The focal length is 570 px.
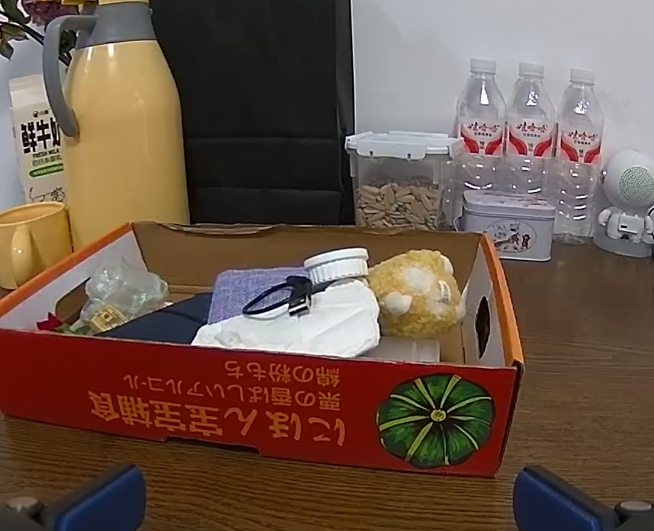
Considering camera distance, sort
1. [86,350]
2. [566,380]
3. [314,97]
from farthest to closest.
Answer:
[314,97] → [566,380] → [86,350]

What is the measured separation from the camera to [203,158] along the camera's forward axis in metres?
0.68

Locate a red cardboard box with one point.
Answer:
(254, 395)

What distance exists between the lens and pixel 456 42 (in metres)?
0.68

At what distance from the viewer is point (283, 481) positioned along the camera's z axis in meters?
0.28

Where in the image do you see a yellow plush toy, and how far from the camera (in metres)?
(418, 292), 0.321 metres

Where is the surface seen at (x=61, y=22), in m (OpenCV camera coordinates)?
(-0.256, -0.245, 0.475)

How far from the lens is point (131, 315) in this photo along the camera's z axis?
40.7 cm

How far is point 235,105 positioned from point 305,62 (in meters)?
0.10

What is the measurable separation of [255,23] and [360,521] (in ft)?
1.82

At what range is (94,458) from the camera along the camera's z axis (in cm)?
29.7

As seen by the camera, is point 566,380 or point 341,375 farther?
point 566,380

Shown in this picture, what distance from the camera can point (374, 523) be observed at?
0.832ft

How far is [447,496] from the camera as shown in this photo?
0.27 m

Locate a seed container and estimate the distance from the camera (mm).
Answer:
[399, 182], 622 mm

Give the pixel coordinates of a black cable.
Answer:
[281,300]

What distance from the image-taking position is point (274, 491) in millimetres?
275

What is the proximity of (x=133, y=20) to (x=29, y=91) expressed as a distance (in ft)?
0.67

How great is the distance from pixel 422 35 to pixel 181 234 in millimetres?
409

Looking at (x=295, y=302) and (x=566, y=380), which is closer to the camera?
(x=295, y=302)

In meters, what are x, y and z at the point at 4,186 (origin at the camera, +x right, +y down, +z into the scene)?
(-0.564, -0.154, 0.879)

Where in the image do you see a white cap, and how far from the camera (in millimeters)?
(336,266), 346 millimeters
